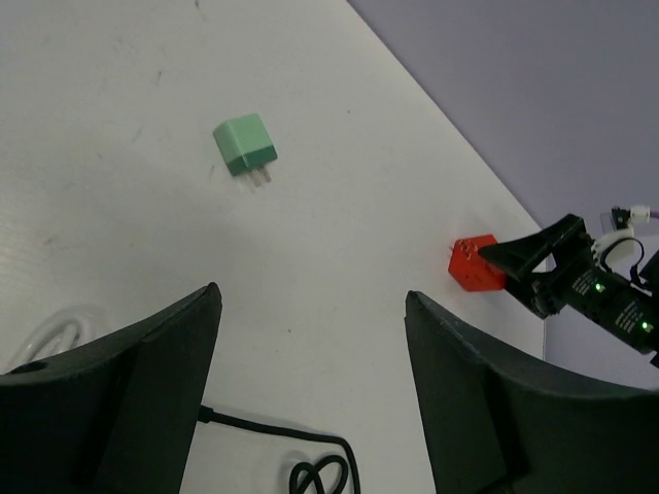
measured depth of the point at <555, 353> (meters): 0.84
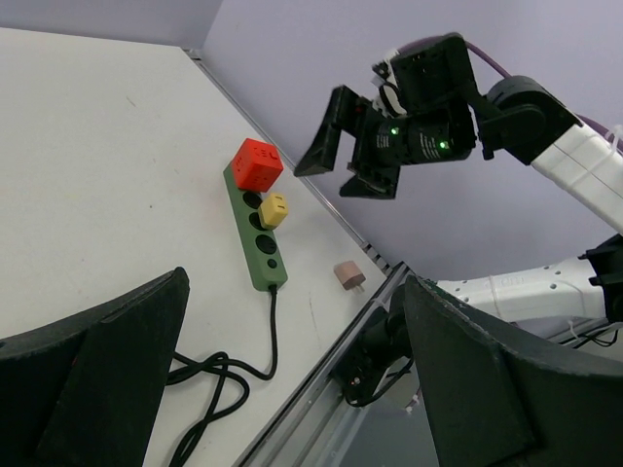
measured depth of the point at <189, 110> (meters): 0.73
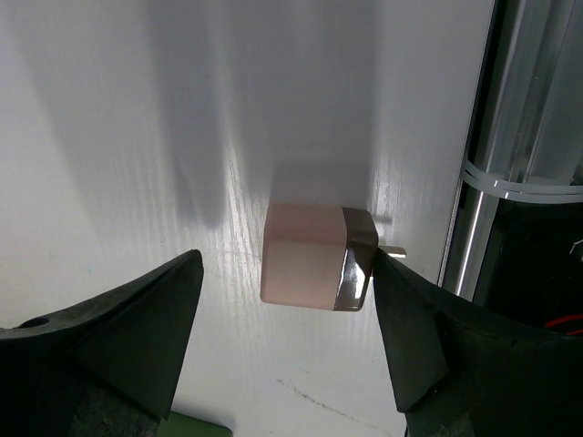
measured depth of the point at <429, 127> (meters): 0.14
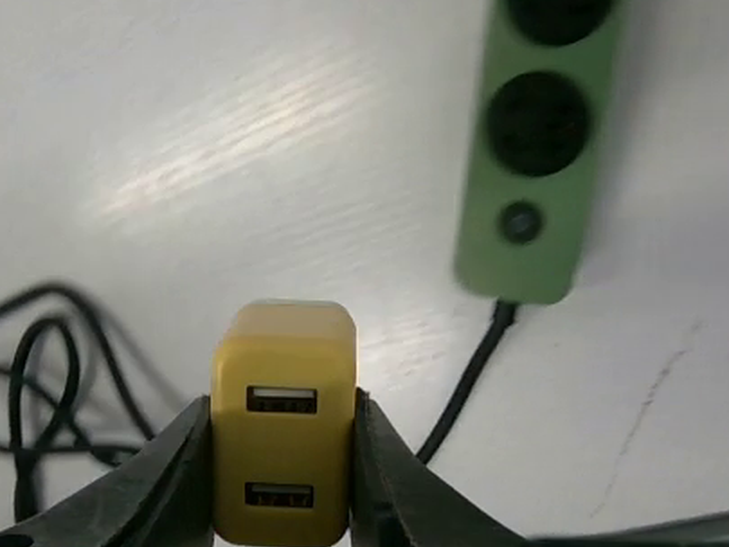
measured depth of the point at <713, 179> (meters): 0.28
